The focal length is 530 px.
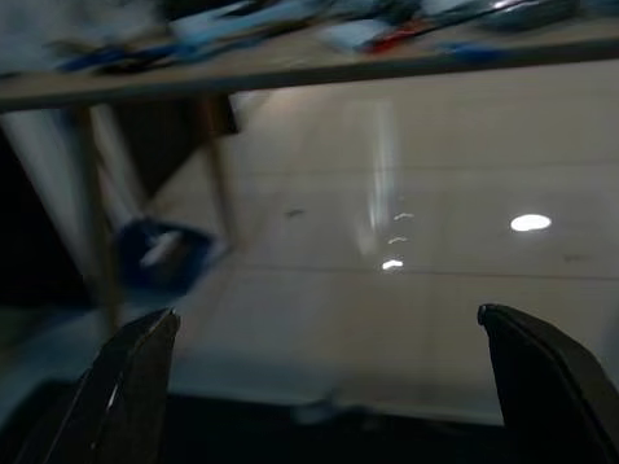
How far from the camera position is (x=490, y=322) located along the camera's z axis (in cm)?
10.6

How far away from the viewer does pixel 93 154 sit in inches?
34.19

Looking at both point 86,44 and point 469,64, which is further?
point 86,44

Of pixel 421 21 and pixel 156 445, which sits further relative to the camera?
pixel 421 21

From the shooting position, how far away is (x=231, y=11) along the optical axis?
80.0 centimetres

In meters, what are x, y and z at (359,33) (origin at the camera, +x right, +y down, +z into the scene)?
(0.056, -0.223, 0.598)

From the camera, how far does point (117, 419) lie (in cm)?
7.6

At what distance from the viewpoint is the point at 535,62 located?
1.684 ft

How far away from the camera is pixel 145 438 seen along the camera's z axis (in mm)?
86

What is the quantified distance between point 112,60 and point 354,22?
38.0 centimetres

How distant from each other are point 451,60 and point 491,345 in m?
0.474

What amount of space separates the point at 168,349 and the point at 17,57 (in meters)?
0.877

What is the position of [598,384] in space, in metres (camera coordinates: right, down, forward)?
(0.044, 0.023, 0.080)

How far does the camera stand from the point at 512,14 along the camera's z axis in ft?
1.797

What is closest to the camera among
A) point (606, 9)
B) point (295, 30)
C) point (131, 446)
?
point (131, 446)

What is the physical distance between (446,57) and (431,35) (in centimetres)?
5.7

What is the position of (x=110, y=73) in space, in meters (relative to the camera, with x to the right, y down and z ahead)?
(-0.284, -0.227, 0.746)

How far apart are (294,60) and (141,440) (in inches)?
22.73

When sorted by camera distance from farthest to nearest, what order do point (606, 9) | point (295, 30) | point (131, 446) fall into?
point (295, 30) > point (606, 9) > point (131, 446)

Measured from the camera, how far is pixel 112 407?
0.074 metres

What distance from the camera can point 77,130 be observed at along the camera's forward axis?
32.98 inches

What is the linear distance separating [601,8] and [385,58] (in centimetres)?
21.1

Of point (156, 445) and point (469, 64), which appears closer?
point (156, 445)
